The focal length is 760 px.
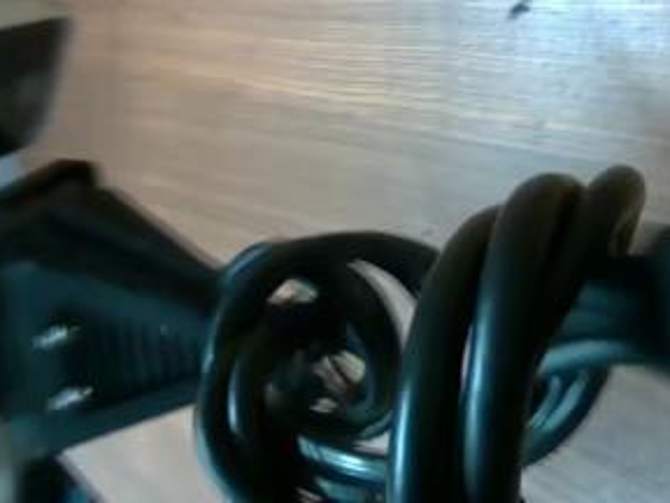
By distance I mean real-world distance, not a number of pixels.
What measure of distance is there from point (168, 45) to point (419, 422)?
56.2 cm

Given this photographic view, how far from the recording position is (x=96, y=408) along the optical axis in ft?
0.751

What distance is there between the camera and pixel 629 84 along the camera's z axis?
0.284 m

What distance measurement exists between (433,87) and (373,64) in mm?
49

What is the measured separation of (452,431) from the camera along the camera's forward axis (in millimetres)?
73

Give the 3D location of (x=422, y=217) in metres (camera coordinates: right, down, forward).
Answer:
(0.046, -0.017, 0.384)

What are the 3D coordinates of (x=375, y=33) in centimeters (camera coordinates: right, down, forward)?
(2.3, -11.6, 40.3)

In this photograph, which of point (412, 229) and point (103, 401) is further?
point (412, 229)

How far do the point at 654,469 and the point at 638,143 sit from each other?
0.131m

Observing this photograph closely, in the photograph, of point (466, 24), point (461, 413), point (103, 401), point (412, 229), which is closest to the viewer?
point (461, 413)

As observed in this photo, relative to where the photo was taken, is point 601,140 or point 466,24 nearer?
point 601,140

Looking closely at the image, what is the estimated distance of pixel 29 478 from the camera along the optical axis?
232.1cm

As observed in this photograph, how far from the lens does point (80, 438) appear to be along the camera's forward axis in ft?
0.762

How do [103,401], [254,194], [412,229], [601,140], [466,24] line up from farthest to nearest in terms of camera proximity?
[254,194] > [412,229] > [466,24] > [601,140] > [103,401]

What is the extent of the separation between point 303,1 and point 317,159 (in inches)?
3.70

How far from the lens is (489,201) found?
34.7 centimetres

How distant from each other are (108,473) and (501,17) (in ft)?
1.971

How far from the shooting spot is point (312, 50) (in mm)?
450

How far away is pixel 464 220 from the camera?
0.362m

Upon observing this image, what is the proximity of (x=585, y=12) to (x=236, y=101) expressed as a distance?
0.278 m

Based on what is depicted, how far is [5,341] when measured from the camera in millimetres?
220

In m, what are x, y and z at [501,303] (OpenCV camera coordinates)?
(0.017, 0.005, 0.075)
